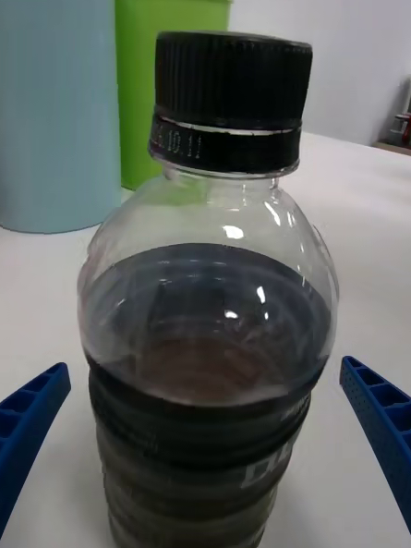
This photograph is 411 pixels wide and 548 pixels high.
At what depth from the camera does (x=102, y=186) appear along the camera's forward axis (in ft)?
1.262

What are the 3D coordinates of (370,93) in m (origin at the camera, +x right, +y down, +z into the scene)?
(0.511, -0.557, 1.099)

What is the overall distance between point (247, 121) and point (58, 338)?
0.226m

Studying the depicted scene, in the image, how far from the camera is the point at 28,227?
37.2cm

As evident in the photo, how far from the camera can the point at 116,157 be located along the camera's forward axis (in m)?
0.398

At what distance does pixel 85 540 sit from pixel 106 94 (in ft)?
1.142

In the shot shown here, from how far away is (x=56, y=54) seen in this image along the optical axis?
295 millimetres

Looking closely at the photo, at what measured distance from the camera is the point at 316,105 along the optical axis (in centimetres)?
92.2

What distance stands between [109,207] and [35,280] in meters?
0.130

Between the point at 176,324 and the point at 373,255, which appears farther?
the point at 373,255

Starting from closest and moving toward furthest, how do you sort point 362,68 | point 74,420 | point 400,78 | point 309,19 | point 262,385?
point 262,385 < point 74,420 < point 309,19 < point 362,68 < point 400,78

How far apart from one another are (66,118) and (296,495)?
1.100 feet

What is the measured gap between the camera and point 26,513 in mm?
160

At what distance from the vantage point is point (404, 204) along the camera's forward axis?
50.9 centimetres

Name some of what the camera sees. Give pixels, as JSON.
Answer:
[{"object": "ribbed black cap", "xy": [233, 100]}]

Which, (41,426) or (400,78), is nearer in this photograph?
(41,426)

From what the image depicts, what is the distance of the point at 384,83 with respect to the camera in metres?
1.145

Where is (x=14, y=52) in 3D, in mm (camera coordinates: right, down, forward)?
(-152, -176, 283)
